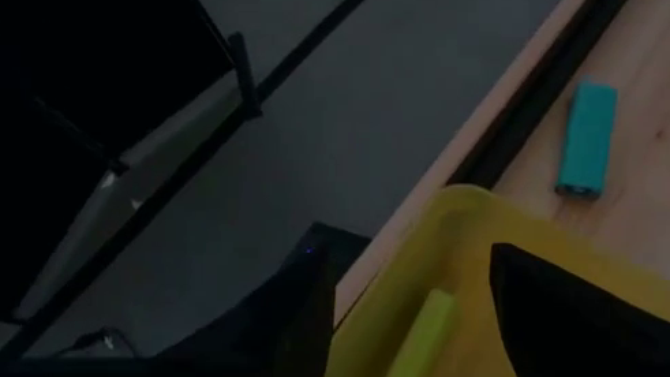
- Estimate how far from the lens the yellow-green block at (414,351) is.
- 21.0 cm.
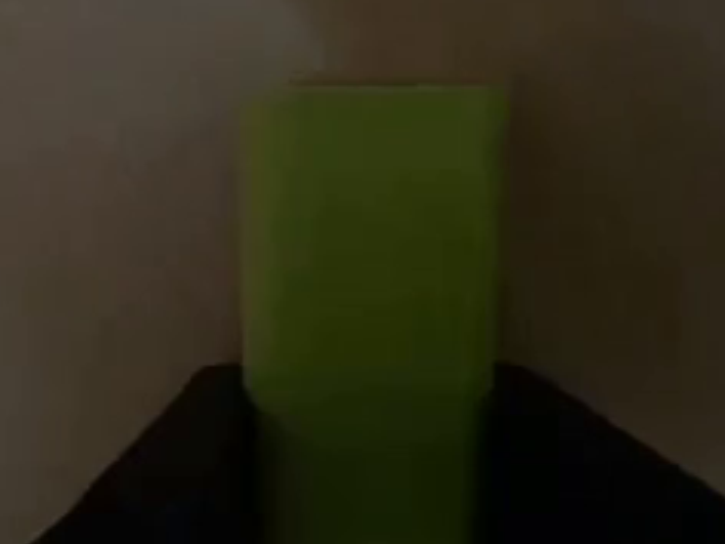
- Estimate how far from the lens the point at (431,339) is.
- 9.0 cm.
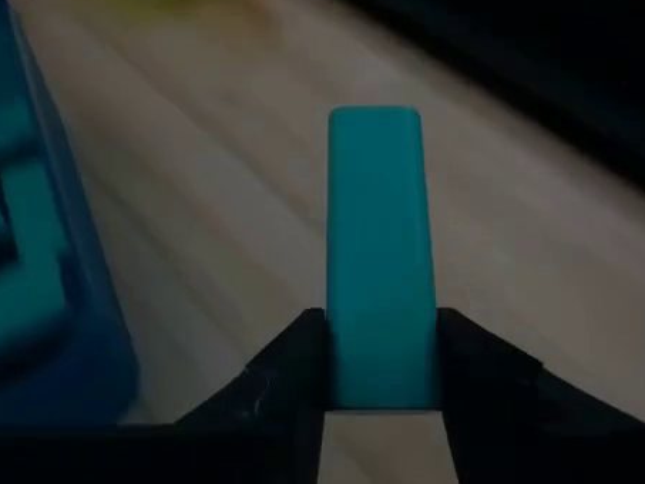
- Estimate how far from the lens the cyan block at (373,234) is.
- 10.7 cm.
